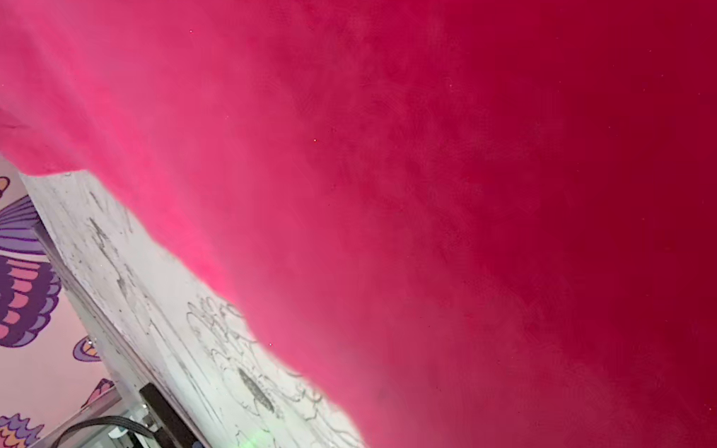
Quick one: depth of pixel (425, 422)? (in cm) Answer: 6.7cm, roughly.
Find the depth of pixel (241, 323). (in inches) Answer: Approximately 7.0in.
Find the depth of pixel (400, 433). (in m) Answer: Pixel (400, 433) sits about 0.072m away.
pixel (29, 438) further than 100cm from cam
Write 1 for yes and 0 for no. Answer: 0
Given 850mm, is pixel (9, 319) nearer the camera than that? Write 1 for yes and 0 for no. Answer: 1
